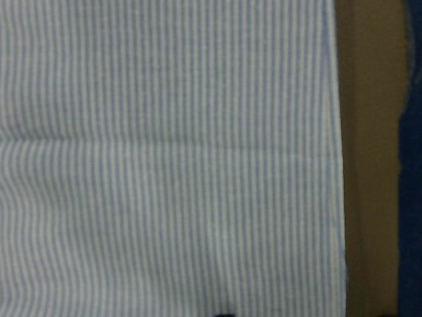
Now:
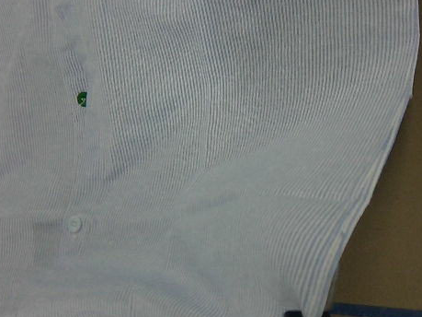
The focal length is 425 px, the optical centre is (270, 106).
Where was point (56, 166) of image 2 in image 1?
out of view
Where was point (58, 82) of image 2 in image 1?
out of view
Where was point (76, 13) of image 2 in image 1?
out of view
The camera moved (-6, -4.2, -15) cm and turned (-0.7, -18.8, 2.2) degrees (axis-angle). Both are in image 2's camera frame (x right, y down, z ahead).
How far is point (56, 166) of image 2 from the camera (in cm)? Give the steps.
In image 1: out of view, so can't triangulate
Depth by eye ~ 37.5 cm
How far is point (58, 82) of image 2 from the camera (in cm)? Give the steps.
In image 1: out of view, so can't triangulate
Depth by eye ~ 35.8 cm
